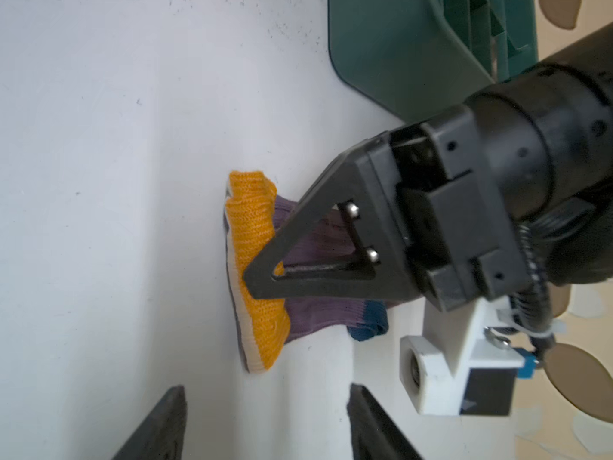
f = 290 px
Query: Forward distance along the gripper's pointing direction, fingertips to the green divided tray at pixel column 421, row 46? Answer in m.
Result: 0.171
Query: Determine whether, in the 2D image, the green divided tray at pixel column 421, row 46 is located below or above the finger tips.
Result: above
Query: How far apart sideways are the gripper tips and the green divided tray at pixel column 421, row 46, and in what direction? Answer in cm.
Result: right 11.0
